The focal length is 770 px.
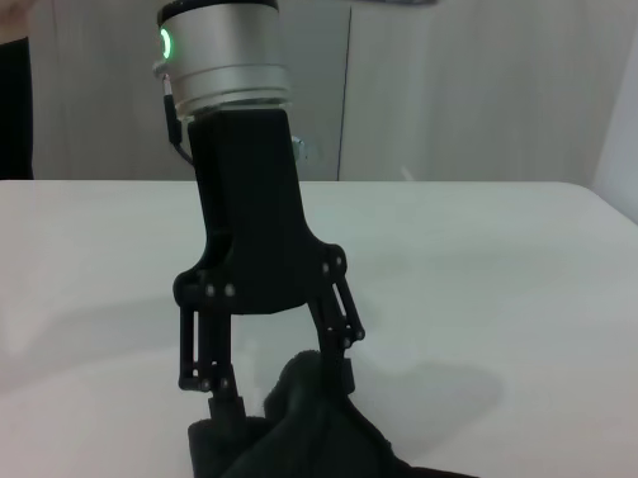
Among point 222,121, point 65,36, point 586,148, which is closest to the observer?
point 222,121

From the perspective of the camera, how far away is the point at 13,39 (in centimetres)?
135.3

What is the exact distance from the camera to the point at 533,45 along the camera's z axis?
104.1 cm

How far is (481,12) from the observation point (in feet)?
3.820

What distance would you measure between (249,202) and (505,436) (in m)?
0.207

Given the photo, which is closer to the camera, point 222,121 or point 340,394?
point 222,121

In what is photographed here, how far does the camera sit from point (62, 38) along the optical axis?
1568 mm

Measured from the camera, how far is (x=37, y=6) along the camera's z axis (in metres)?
1.549

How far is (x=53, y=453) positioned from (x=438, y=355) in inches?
9.16

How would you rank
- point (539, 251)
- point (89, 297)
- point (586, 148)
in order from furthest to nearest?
point (586, 148) → point (539, 251) → point (89, 297)

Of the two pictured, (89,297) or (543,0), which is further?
(543,0)

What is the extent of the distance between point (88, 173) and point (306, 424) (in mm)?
1435

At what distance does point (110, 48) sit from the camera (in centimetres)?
156.4

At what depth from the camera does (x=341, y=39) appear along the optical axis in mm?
1628

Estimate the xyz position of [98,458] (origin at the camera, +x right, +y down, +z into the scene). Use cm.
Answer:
(-10.7, 10.7, 37.8)

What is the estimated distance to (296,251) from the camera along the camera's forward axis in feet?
1.088

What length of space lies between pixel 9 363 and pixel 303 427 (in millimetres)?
179

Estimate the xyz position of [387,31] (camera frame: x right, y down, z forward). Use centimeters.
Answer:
(13.3, -40.3, 149.2)

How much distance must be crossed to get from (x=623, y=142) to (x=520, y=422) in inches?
16.37

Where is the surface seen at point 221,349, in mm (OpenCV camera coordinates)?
(-43, 49, 338)

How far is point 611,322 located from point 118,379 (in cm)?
34.2

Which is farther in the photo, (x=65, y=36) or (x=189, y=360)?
(x=65, y=36)

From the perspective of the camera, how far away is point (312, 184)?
71.9 cm
